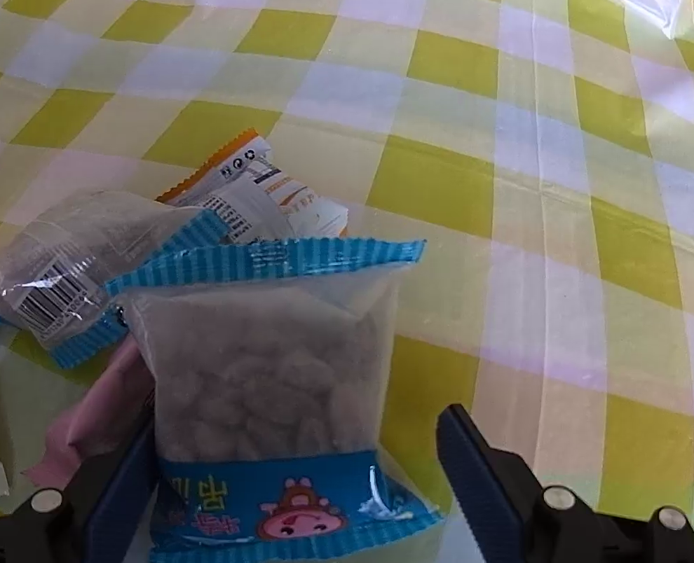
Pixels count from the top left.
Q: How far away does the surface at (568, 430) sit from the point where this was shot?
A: In this image, the depth of the surface at (568, 430) is roughly 13.3 centimetres.
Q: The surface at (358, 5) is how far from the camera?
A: The range from the camera to the surface at (358, 5) is 26.5 centimetres.
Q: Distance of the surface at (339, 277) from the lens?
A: The surface at (339, 277) appears at a camera distance of 10.2 centimetres.
